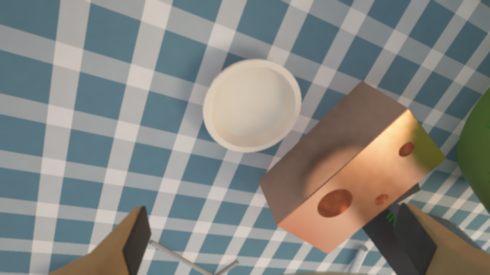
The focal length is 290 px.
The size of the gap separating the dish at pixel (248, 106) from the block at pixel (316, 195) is 2.0 centimeters.
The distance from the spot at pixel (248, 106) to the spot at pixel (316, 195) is 6.6 centimeters.
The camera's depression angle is 57 deg.
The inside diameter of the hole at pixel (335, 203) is 2.3 centimeters.
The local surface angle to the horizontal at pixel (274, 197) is 90 deg.
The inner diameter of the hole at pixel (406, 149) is 1.0 centimeters.
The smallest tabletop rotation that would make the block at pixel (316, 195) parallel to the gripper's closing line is 46 deg.
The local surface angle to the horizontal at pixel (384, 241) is 90 deg.
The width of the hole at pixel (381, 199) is 1.0 centimeters.
